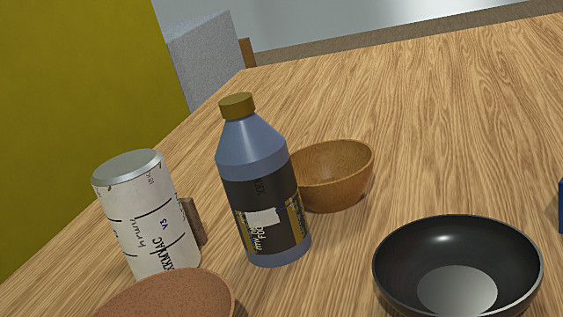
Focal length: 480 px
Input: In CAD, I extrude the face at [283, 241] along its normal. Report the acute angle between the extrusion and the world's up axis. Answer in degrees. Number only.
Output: 90
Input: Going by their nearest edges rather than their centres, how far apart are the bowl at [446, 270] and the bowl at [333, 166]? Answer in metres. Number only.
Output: 0.083
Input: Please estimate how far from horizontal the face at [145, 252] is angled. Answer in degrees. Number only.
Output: 90
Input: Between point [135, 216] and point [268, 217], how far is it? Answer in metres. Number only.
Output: 0.115
